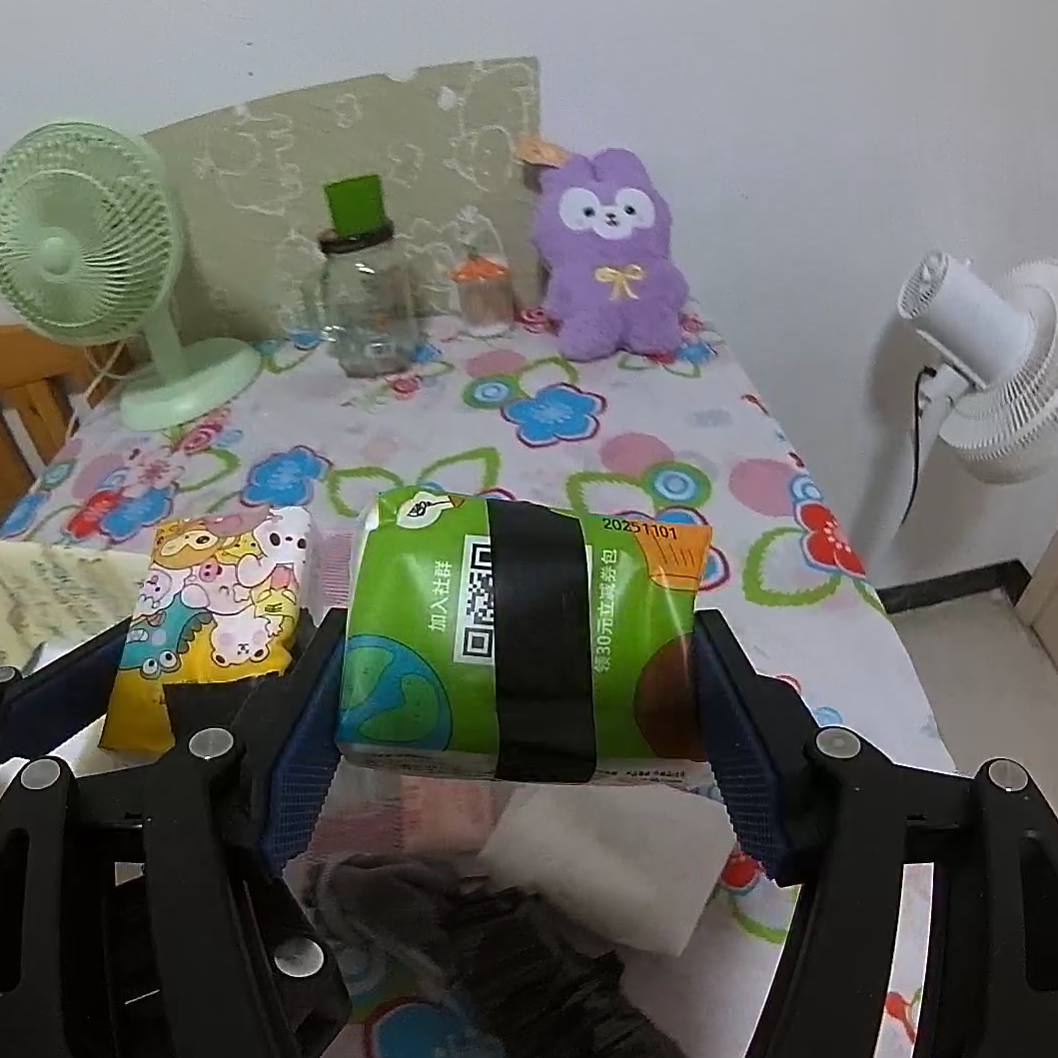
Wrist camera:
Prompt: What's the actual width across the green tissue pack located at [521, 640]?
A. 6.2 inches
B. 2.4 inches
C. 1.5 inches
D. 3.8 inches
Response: B

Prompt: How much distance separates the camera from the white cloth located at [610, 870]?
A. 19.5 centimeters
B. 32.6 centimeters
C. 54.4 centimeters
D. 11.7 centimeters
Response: A

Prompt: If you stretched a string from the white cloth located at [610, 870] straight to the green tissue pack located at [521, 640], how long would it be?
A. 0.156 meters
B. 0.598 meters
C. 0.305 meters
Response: A

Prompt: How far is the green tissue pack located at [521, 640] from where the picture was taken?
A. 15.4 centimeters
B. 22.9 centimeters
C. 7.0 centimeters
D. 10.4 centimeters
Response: D

